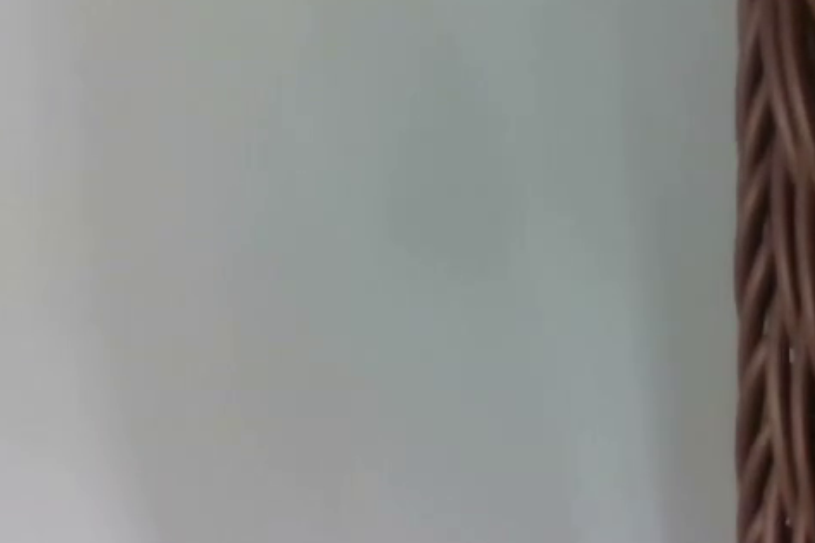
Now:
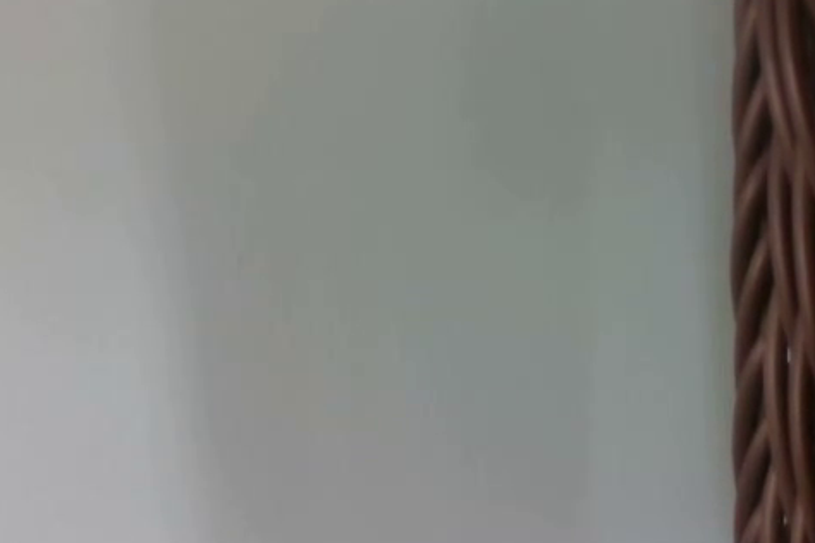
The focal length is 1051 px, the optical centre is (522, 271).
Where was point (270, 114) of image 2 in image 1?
[174, 509]
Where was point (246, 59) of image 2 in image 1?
[139, 463]
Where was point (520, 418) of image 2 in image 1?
out of view
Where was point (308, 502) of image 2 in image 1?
out of view
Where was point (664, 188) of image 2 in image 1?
[587, 467]
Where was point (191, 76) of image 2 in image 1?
[87, 496]
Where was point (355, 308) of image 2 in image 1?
out of view
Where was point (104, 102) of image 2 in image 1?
out of view
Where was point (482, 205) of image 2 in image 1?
[408, 536]
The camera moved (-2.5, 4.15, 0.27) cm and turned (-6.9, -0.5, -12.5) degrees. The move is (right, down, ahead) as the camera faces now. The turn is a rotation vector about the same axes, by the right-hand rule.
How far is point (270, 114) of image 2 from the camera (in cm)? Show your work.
In image 1: (174, 509)
Lens distortion: small
Corrected for the turn = (174, 509) rotated by (6.9, 0.5, 12.5) degrees = (160, 301)
Disparity in y = 301 − 114 = 187 px
Pixels from centre = 301 − 271 = 30 px
Depth = (focal length × move down − pixels from centre × move ahead) ÷ disparity = (1051 × 4.15 − 30 × 0.27) ÷ 187 = (4361.65 − 8.1) ÷ 187 = 4353.55 ÷ 187 = 23.3 cm
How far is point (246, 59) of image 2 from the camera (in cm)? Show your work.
In image 1: (139, 463)
Lens distortion: small
Corrected for the turn = (139, 463) rotated by (6.9, 0.5, 12.5) degrees = (135, 250)
Disparity in y = 250 − 59 = 191 px
Pixels from centre = 250 − 271 = -21 px
Depth = (focal length × move down − pixels from centre × move ahead) ÷ disparity = (1051 × 4.15 − (-21) × 0.27) ÷ 191 = (4361.65 − (-5.67)) ÷ 191 = 4367.32 ÷ 191 = 22.9 cm
